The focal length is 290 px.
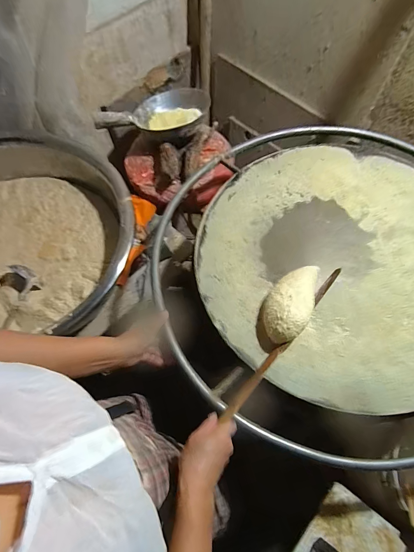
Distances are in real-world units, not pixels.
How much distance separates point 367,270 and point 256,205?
278 mm

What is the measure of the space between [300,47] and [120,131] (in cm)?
62.3

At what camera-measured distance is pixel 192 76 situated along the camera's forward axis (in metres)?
1.231

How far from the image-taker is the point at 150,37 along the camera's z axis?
1124 mm

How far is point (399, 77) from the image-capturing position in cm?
82.7

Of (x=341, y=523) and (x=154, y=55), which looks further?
(x=154, y=55)

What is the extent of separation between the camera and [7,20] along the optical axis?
0.843m

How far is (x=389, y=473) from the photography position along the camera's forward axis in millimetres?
542

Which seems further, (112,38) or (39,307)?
(112,38)

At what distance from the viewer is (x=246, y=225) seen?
2.203ft

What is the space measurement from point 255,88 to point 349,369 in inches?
43.06

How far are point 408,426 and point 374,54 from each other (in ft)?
3.160

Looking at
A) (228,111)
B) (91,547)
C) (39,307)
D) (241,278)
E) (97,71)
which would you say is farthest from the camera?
(228,111)

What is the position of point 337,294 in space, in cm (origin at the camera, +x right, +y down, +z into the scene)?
(26.3, 4.7, 56.8)

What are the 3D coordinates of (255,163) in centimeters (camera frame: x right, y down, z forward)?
(12.8, -25.3, 78.1)

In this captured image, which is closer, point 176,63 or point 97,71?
point 97,71

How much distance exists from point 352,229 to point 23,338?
2.114 feet

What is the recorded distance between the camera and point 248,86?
1236 mm

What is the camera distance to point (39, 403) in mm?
234

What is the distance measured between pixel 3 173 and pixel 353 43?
39.69 inches

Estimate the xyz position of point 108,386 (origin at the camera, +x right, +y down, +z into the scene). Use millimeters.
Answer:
(-274, 330, 814)

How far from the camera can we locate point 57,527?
17.7 centimetres

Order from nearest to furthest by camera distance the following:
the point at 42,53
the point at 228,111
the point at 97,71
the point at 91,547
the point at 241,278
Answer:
the point at 91,547
the point at 241,278
the point at 42,53
the point at 97,71
the point at 228,111
